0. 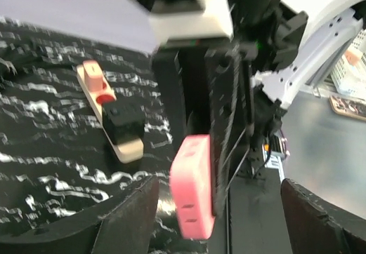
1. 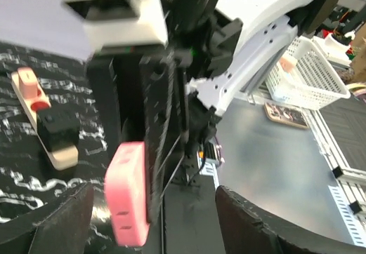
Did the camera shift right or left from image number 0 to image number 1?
right
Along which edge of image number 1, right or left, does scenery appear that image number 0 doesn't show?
right
